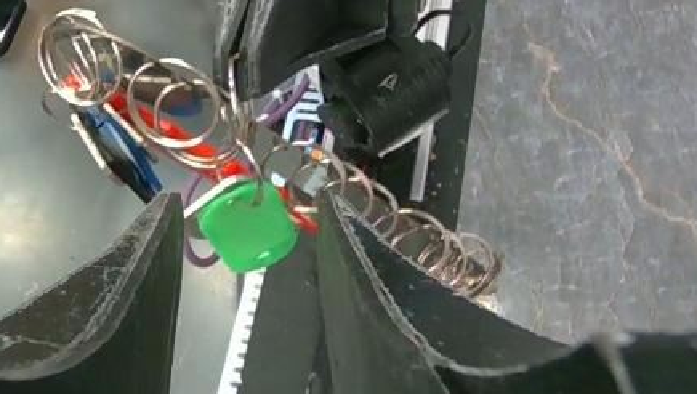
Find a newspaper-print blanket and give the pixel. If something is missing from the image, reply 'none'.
none
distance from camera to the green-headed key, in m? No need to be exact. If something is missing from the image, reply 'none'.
0.18m
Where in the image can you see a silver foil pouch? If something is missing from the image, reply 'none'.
none
